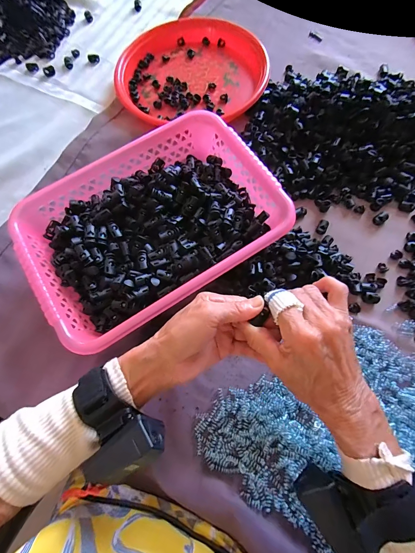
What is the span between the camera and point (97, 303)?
0.328 meters

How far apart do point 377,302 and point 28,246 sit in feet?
1.482

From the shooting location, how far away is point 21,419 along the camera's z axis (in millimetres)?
254

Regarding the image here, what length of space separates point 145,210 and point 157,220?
0.021 m

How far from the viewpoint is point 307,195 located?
0.419 metres

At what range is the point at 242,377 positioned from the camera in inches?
13.83

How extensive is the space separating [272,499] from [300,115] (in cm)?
50.9

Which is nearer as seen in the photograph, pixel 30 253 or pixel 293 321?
pixel 293 321

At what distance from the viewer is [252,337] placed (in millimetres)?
260

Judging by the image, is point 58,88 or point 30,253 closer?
point 30,253

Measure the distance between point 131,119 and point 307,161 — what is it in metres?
0.300

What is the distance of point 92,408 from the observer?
0.793ft

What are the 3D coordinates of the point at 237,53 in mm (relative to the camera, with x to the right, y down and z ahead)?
(54, -405, 505)

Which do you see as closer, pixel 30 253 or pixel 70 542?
pixel 70 542

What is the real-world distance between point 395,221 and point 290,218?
0.640 ft

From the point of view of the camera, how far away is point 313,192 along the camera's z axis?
0.417 m

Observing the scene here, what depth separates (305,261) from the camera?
0.374 metres

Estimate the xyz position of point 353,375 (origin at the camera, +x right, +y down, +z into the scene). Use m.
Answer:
(0.122, 0.082, 0.232)

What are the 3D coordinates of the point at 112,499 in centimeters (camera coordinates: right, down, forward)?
(-10.3, 24.2, 30.3)

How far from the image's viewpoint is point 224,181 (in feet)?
1.265

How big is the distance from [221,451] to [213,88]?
1.805ft

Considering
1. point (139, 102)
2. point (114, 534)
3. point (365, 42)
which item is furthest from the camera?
point (365, 42)

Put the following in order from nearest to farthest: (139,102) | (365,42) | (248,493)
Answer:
(248,493), (139,102), (365,42)
